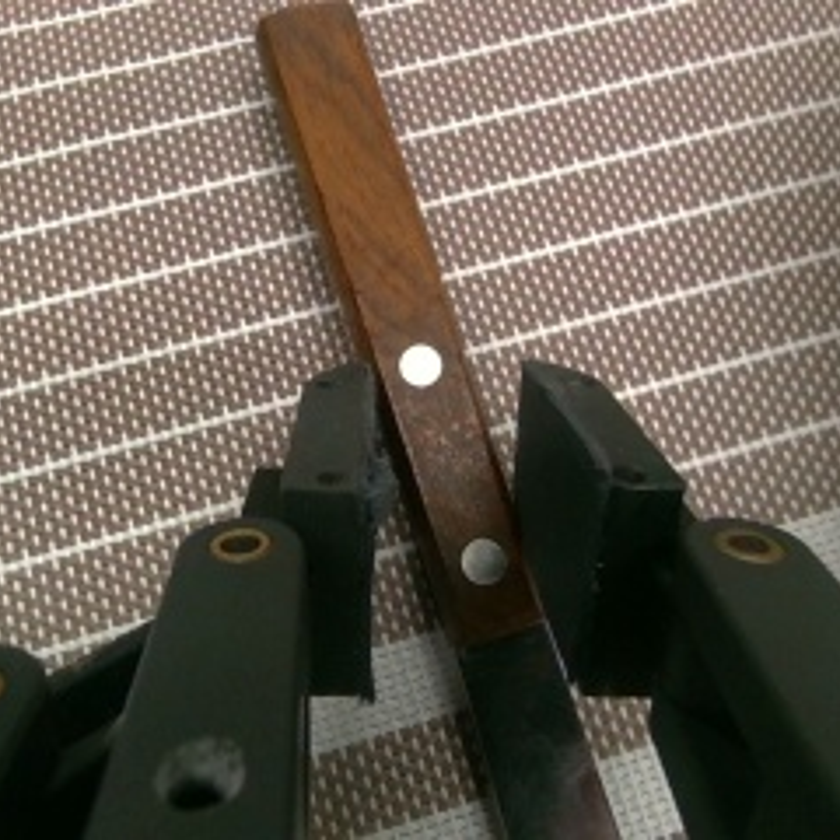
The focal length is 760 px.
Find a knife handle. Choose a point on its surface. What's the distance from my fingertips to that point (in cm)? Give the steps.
Where the fingertips would meet: at (435, 433), depth ≈ 11.2 cm
Knife handle: at (320, 64), depth ≈ 10.4 cm
Ahead = object depth − fingertip depth = 10.4 − 11.2 = -0.8 cm
Right of the fingertips ≈ -1.6 cm
Down from the fingertips ≈ -5.1 cm
Distance = √(ahead² + right² + down²) = √((-0.8)² + (-1.6)² + (-5.1)²) = 5.4 cm
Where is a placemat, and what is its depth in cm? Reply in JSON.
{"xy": [691, 162], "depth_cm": 12.5}
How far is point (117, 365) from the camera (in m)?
0.117
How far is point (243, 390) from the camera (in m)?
0.116
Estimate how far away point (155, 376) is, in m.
0.117
